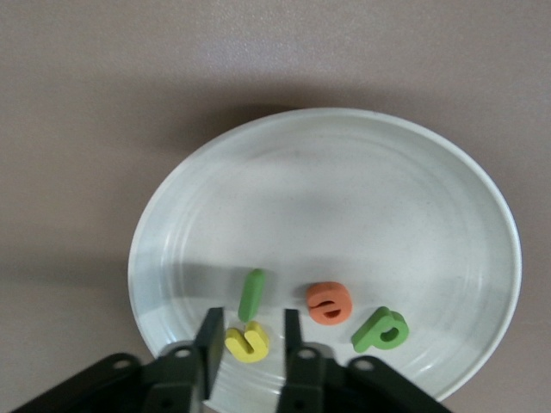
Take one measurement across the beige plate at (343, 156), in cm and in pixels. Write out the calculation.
Actual size ≈ 19.1 cm
Opposite edges: (129, 271), (520, 245)
Size in the image = √((520 − 129)² + (271 − 245)²) = 392 px
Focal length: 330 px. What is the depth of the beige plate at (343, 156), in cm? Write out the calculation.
Distance from the camera = focal length × actual size / size in the image = 330 × 19.1 / 392 = 16.1 cm
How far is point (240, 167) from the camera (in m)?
0.165
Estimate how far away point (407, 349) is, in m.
0.203
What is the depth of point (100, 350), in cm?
22.2
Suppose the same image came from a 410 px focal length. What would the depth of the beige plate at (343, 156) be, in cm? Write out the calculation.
Distance from the camera = focal length × actual size / size in the image = 410 × 19.1 / 392 = 20.0 cm
